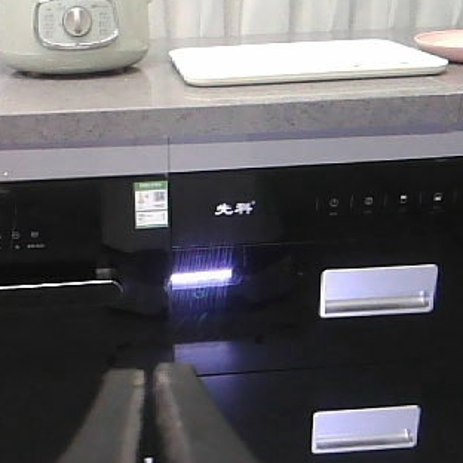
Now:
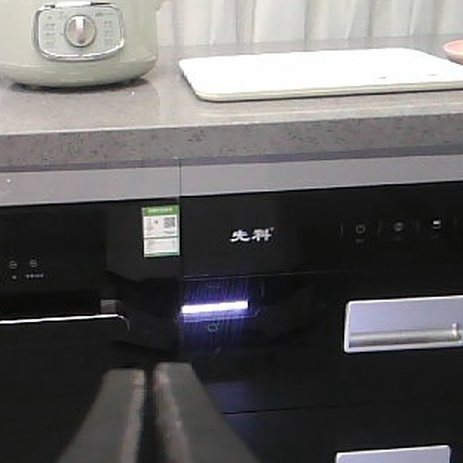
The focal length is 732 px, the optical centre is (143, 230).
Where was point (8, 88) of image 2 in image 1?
[10, 75]
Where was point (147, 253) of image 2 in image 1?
[139, 224]
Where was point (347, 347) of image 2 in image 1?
[324, 313]
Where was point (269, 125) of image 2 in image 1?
[249, 106]
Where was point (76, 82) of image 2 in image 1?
[73, 69]
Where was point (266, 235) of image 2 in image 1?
[248, 208]
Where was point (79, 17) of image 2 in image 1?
[76, 8]
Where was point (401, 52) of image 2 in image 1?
[374, 42]
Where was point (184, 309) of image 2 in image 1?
[173, 277]
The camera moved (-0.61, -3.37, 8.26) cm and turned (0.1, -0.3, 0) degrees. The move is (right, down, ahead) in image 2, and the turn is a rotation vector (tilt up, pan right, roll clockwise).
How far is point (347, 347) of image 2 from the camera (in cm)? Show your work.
Same point in image 1: (324, 313)
Lens distortion: small
With the camera's turn undone = (324, 313) rotated by (-0.1, 0.3, 0) degrees = (328, 314)
Parallax in y = 314 - 347 = -33 px
Pixels from centre = 314 - 230 = 84 px
Depth = (focal length * move down - pixels from centre * move ahead) / parallax = (732 * (-3.37) - 84 * 8.26) / (-33) = (-2466.84 - 693.84) / (-33) = -3160.68 / (-33) = 95.8 cm
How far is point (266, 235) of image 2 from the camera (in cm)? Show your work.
Same point in image 1: (248, 208)
Lens distortion: small
With the camera's turn undone = (248, 208) rotated by (-0.1, 0.3, 0) degrees = (252, 209)
Parallax in y = 209 - 235 = -26 px
Pixels from centre = 209 - 230 = -21 px
Depth = (focal length * move down - pixels from centre * move ahead) / parallax = (732 * (-3.37) - (-21) * 8.26) / (-26) = (-2466.84 - (-173.46)) / (-26) = -2293.38 / (-26) = 88.2 cm
